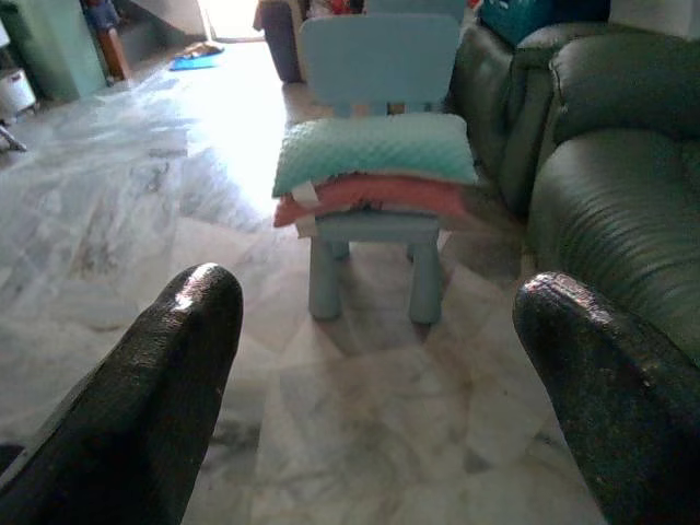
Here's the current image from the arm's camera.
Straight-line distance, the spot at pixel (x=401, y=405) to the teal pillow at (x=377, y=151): 54.6 cm.
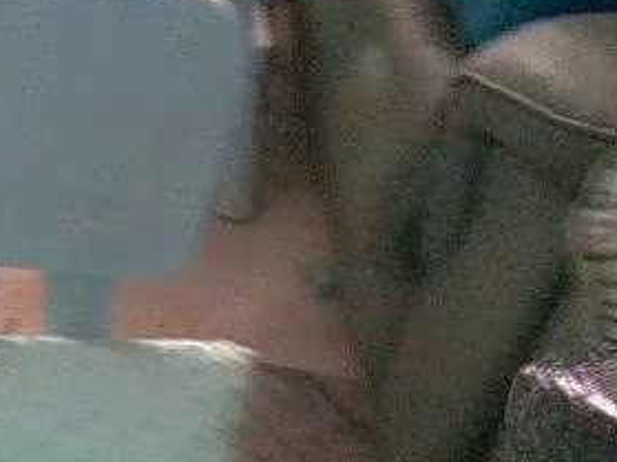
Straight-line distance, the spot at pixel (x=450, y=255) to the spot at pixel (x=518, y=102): 20.8 cm.
